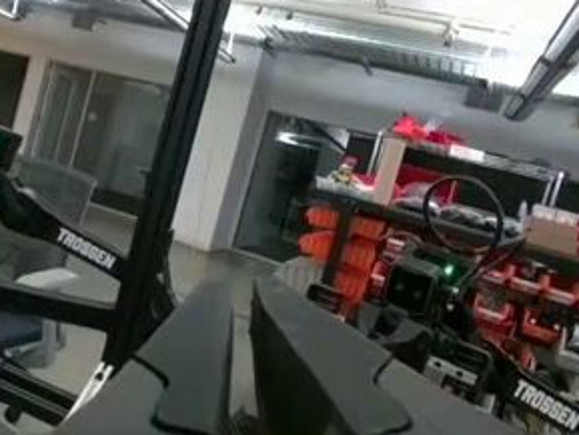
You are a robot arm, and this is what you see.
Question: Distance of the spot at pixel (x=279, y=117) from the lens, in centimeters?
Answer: 520 centimeters

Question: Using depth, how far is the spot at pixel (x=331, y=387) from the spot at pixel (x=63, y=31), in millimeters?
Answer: 5301 millimeters

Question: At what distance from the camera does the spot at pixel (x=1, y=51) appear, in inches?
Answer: 190 inches

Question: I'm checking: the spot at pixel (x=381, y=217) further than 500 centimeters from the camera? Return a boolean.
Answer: false

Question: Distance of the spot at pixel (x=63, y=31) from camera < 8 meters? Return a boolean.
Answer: true

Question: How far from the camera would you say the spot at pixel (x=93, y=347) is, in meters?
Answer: 2.81 meters

